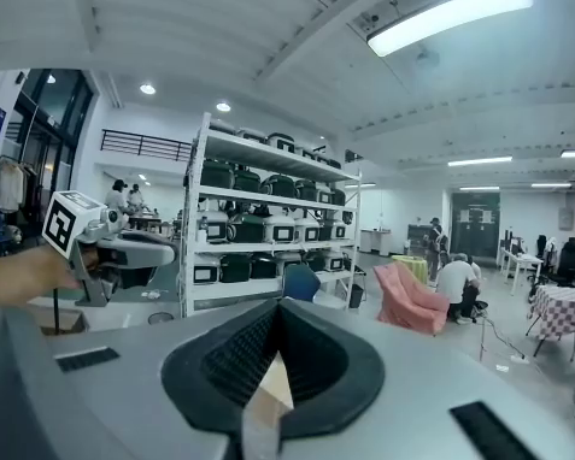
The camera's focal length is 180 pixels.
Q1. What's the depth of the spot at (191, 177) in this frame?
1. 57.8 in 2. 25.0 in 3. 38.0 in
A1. 1

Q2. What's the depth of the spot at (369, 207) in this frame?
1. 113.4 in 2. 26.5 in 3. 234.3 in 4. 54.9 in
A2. 3

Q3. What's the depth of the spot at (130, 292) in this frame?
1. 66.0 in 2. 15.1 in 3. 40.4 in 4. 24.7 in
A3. 1

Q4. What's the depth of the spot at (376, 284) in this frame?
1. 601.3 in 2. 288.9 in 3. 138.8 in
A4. 3

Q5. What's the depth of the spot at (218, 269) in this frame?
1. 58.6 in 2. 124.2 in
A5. 1

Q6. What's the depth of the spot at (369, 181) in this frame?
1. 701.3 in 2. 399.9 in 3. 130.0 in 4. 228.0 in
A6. 4

